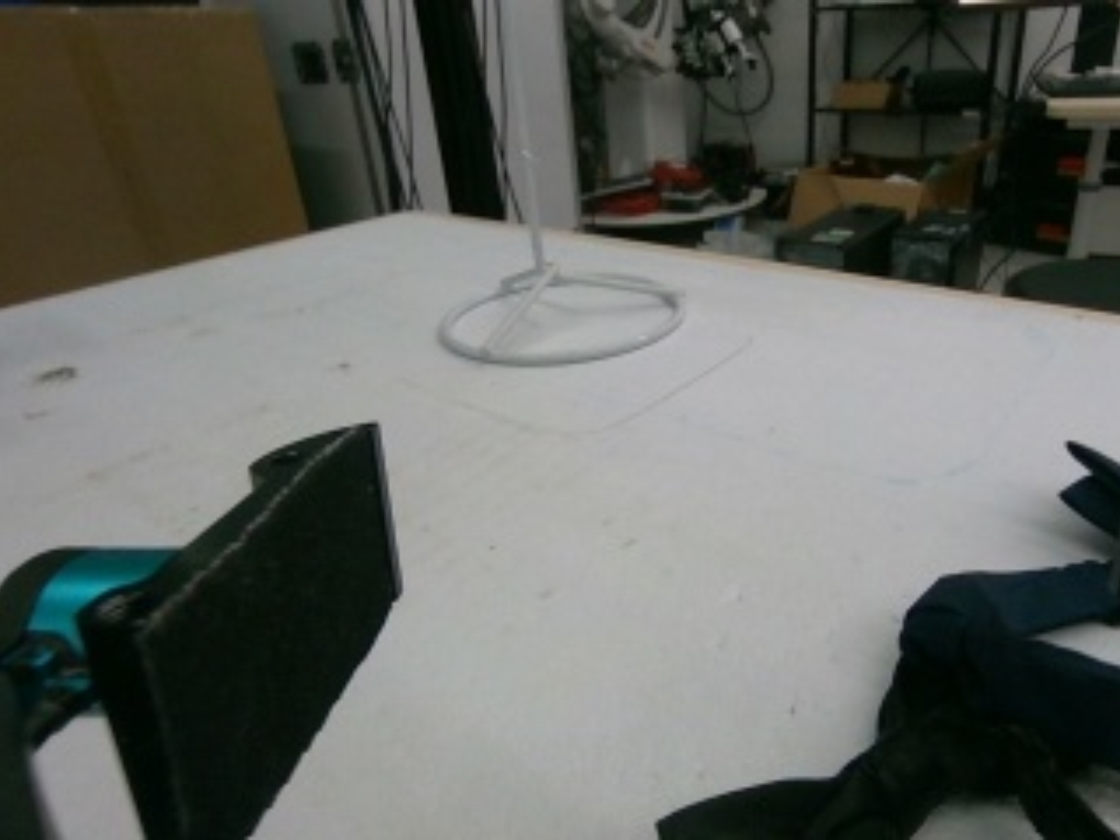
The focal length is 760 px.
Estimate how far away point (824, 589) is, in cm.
21.6
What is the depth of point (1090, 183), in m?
1.572
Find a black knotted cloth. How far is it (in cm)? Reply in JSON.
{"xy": [1009, 708], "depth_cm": 15.7}
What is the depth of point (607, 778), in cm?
16.7
